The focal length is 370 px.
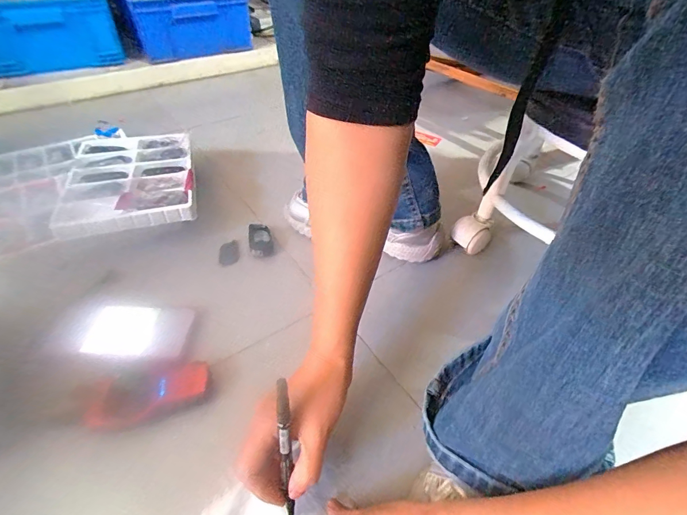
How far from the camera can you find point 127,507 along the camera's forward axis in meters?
0.406

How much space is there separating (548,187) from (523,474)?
0.601m

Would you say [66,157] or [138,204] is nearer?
[138,204]

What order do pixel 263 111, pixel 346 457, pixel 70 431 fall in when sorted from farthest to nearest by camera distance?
1. pixel 263 111
2. pixel 70 431
3. pixel 346 457

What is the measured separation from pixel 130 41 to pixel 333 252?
993mm

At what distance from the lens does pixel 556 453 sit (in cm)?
19.2

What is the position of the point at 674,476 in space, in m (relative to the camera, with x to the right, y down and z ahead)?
(0.136, 0.090, 0.151)

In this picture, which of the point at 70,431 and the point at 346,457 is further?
the point at 70,431

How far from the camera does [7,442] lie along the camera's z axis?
34.6 cm

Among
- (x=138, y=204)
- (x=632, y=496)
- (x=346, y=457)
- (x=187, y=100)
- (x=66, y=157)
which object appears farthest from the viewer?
(x=187, y=100)

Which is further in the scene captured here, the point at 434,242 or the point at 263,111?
the point at 263,111

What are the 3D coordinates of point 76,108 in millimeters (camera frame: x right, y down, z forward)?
(-637, -356, 876)

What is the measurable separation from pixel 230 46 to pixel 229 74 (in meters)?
0.095

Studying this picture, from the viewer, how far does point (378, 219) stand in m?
0.296

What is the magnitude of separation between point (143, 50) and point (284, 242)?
788mm

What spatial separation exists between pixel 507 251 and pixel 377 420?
0.325 metres

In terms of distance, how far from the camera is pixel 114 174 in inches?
22.07

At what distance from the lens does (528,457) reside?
207mm

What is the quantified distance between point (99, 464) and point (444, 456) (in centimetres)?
37.3

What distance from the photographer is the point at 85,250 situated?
18.08 inches

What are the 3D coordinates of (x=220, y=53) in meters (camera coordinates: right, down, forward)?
(-0.358, -0.595, 1.068)

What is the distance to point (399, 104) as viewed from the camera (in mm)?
282

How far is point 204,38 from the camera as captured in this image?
102.3cm
